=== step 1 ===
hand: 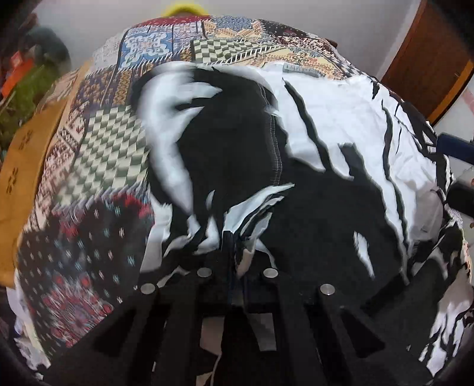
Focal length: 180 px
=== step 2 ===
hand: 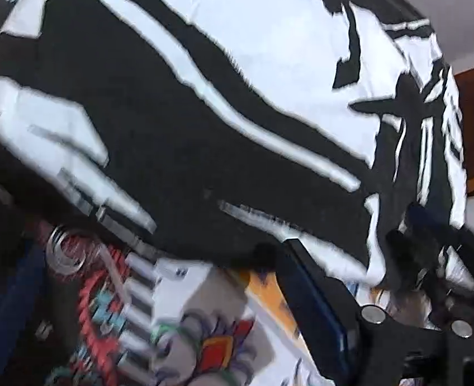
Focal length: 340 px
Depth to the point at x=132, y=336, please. It's roughly 108 millimetres from the lens.
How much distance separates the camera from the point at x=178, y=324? Close to 118 millimetres.
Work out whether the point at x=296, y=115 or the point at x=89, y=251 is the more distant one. The point at x=296, y=115 is more distant.
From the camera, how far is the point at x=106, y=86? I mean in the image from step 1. Its depth is about 250 millimetres.
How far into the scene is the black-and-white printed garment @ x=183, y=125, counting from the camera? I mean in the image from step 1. 123 millimetres or so.
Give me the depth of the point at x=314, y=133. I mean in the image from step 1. Roughly 137 millimetres.
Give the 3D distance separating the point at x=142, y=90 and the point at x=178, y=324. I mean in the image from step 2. Estimated: 87 millimetres.
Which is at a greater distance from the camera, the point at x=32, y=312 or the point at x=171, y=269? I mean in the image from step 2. That's the point at x=171, y=269.
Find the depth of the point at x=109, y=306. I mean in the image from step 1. Its depth is about 104 millimetres.
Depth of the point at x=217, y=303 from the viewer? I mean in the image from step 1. About 62 millimetres.
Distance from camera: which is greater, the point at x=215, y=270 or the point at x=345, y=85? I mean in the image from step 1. The point at x=345, y=85.
